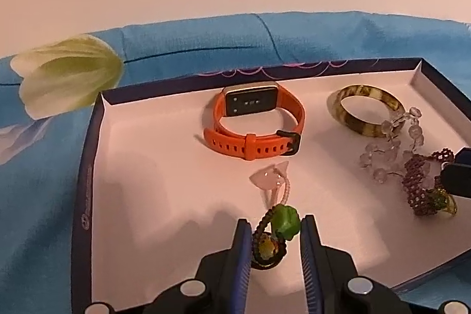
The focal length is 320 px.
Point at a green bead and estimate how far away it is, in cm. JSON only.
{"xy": [284, 218], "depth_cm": 12.2}
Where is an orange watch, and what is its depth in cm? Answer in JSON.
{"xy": [252, 97], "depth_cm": 23.7}
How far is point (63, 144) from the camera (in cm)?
20.7
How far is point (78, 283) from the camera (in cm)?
11.3
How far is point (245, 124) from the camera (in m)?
0.236
